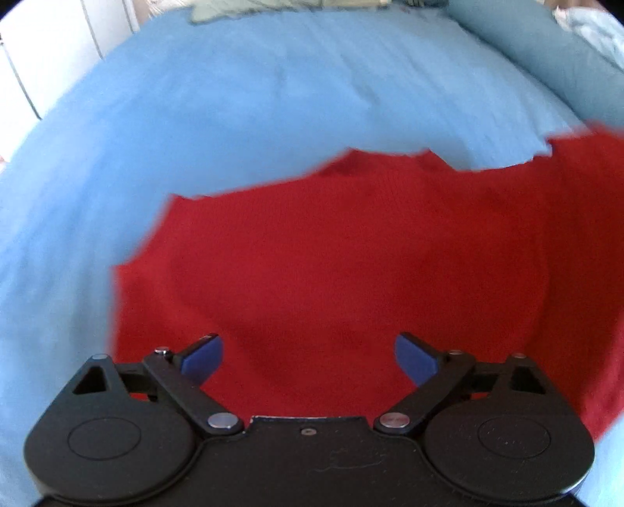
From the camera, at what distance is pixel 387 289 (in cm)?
17.3

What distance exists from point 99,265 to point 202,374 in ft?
0.529

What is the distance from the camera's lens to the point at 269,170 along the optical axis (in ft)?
0.775

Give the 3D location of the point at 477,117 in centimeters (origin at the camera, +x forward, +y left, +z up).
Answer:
(29.1, -21.4, 19.8)

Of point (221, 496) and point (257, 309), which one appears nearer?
point (221, 496)

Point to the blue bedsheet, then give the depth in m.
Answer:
[233, 98], 0.306 m

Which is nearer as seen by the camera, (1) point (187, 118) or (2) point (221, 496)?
(2) point (221, 496)

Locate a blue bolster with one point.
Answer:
(545, 58)

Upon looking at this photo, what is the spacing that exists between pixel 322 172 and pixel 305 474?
218mm

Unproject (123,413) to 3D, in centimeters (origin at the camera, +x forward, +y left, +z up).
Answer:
(5.5, 4.7, -3.5)

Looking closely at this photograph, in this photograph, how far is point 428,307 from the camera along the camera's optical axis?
0.167 metres

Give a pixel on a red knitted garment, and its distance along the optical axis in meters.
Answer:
(350,266), 0.181 meters

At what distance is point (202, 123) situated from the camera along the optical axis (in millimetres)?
280

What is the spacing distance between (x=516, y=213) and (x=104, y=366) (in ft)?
0.941

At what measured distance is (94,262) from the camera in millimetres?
194

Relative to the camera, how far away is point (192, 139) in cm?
26.6

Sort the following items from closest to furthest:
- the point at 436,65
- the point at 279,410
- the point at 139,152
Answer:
the point at 279,410, the point at 139,152, the point at 436,65

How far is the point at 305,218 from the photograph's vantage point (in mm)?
203

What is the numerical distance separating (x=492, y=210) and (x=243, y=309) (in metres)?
0.208

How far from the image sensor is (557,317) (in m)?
0.151
